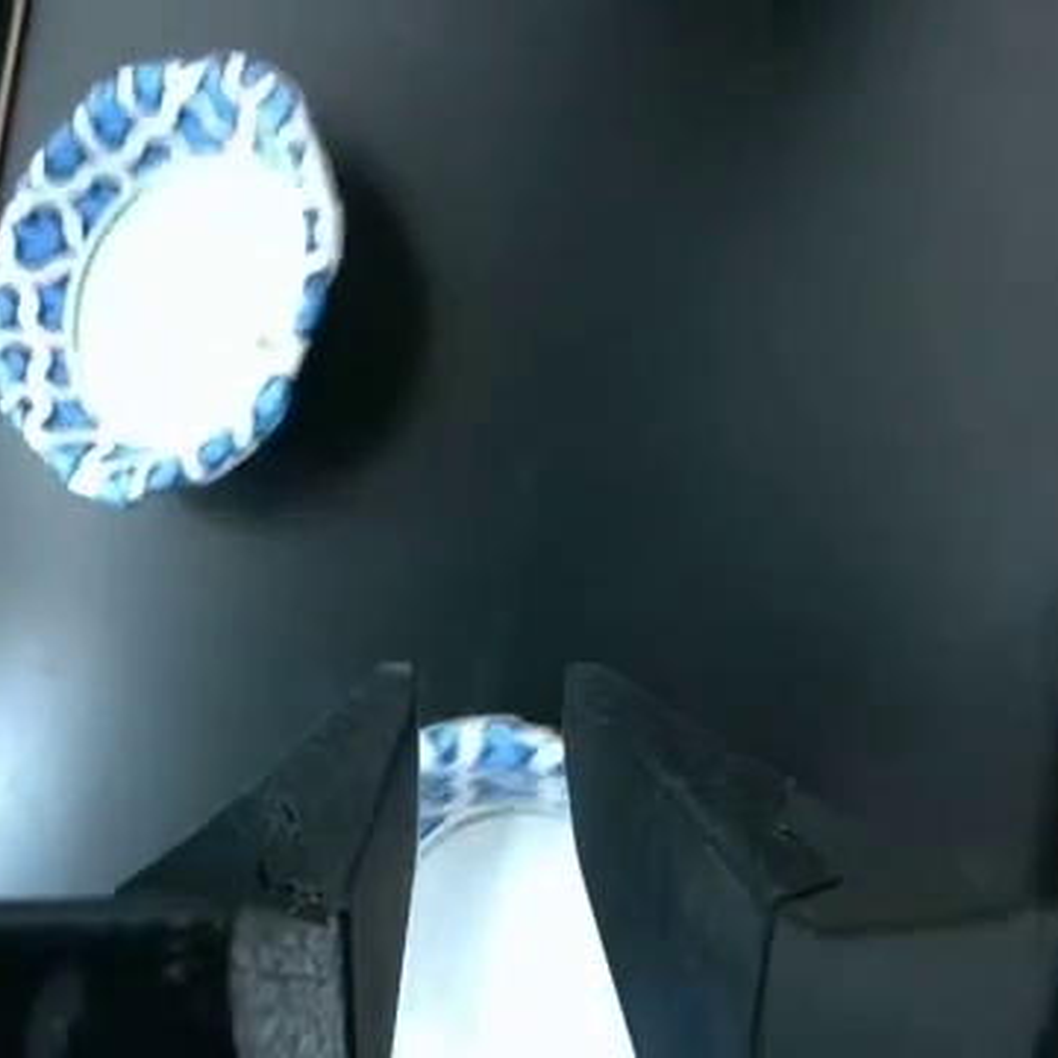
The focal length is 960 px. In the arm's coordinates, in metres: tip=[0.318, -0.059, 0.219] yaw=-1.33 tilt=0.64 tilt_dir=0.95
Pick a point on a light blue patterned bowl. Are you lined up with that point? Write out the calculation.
Light blue patterned bowl: at (171, 224)
Going straight down, the gripper lands at: (743, 672)
Gap right in the image ≈ -0.233 m
Gap up in the image ≈ 0.199 m
Image right, in the arm's axes = (cos(yaw), sin(yaw)) = (cos(-1.33), sin(-1.33)) = (0.238, -0.971)
Image up, in the arm's axes = (-sin(yaw), cos(yaw)) = (0.971, 0.238)
Move = gap right * image right + gap up * image up = -0.233 * (0.238, -0.971) + 0.199 * (0.971, 0.238) = (0.138, 0.274) m
Goal = tip + move = (0.318, -0.059) + (0.138, 0.274) = (0.456, 0.215) m
Distance to move = sqrt(0.138^2 + 0.274^2) = 0.307 m
Lined up (within 0.02 m)? 0.307 >= 0.02, so no
